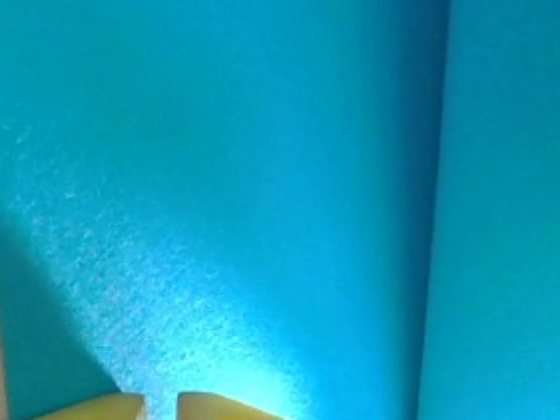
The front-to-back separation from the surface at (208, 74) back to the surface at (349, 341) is 3.4 cm.
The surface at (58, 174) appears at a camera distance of 7.2 cm.
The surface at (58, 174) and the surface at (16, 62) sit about 1.2 cm from each other.
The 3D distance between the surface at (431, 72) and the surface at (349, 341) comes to 3.8 cm.
